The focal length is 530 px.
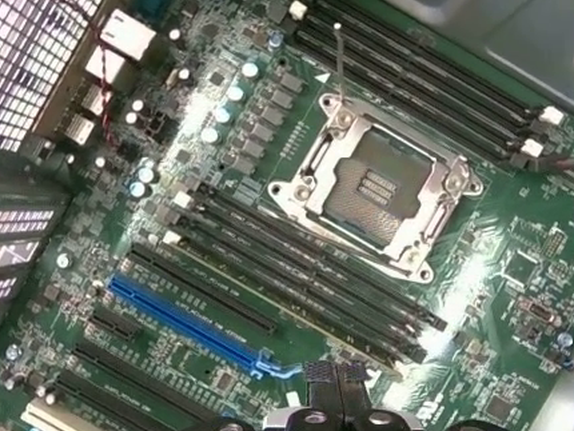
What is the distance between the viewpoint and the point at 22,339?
0.959 ft

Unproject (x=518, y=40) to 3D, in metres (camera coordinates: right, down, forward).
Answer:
(0.114, -0.086, 0.256)

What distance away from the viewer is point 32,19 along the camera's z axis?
0.693 feet

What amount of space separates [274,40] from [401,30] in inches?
2.73

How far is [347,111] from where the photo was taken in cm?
28.3

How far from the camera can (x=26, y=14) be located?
20.7 centimetres

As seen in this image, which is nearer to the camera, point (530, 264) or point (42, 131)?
point (42, 131)

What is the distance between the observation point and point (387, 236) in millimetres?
287

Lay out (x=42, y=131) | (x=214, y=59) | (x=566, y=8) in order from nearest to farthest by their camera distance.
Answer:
(x=566, y=8) → (x=42, y=131) → (x=214, y=59)

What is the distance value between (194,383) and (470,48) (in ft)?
0.787

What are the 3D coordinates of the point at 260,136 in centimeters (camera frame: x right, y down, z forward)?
(-1.4, -4.2, 28.4)

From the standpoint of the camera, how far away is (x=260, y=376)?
277 mm

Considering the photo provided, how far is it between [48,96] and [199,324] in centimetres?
13.8

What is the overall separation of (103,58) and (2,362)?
18.0 cm

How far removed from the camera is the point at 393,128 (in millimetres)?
288

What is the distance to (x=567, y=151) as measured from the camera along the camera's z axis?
0.290 meters

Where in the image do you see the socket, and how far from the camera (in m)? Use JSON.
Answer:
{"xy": [371, 184], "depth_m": 0.288}

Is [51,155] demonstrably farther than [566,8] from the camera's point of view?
Yes
